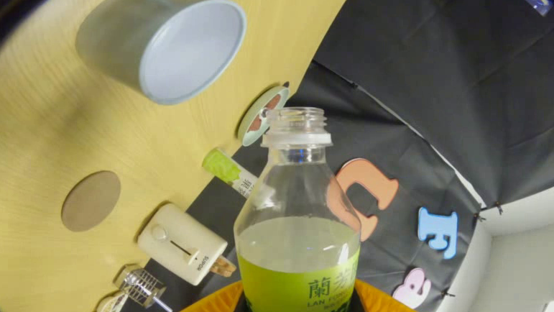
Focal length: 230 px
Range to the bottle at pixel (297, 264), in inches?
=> 3.1 in
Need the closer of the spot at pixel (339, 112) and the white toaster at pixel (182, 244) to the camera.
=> The white toaster at pixel (182, 244)
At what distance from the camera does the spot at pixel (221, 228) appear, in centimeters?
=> 69.5 cm
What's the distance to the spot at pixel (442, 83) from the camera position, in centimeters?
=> 70.4 cm
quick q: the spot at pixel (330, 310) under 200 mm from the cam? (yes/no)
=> Yes
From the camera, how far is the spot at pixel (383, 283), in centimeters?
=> 77.4 cm
